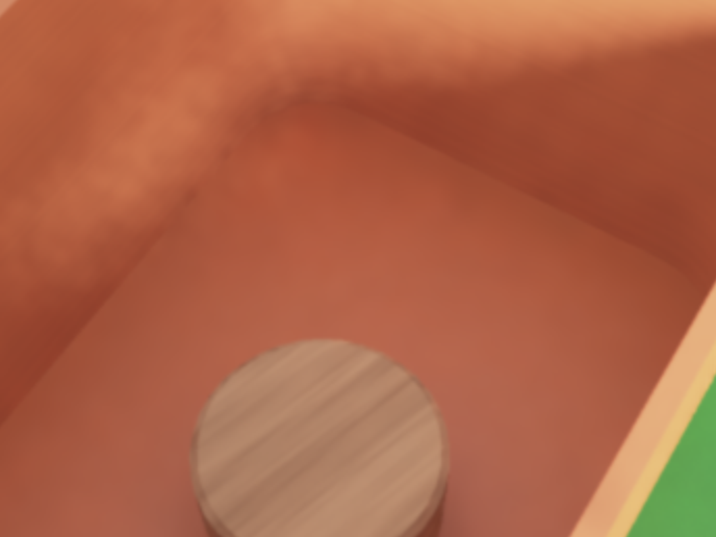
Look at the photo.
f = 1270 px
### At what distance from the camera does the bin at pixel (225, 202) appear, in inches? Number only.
10.0

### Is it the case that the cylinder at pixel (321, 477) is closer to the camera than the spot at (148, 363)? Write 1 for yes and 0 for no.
1

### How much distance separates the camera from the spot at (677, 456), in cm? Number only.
22.7

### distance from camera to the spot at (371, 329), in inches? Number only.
9.4

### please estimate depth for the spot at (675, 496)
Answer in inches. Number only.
8.8

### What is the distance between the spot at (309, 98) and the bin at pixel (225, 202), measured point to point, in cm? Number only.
3.0

